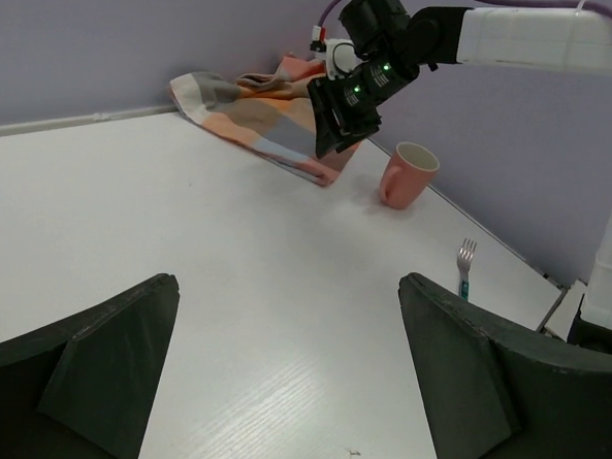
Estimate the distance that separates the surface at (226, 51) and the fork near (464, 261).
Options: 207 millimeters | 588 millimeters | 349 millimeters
588 millimeters
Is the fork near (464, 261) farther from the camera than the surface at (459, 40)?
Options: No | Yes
Yes
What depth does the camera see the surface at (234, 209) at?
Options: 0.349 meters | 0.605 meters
0.605 meters
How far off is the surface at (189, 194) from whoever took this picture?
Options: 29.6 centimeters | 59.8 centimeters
59.8 centimeters
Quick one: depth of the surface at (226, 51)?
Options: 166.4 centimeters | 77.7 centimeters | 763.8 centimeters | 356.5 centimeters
77.7 centimeters
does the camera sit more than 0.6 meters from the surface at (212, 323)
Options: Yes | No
No
